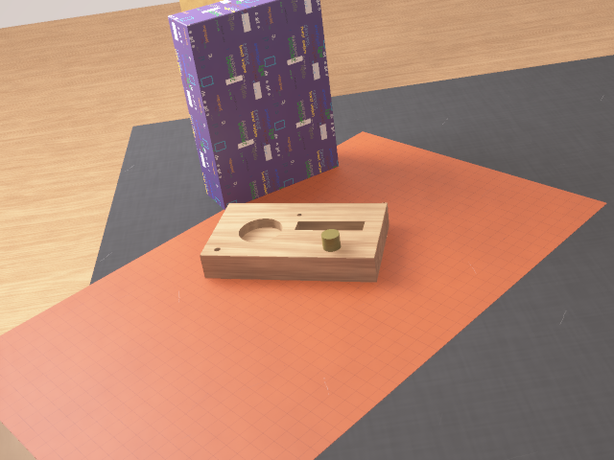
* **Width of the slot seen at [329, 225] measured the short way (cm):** 1.6
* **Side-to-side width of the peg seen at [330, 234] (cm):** 1.7
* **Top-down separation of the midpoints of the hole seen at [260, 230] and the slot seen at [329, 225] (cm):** 6.7
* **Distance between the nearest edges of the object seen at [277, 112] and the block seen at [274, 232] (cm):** 3.2
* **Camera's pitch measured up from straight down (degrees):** 58
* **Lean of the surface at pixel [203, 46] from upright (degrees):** 0
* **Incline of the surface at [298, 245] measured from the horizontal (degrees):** 0
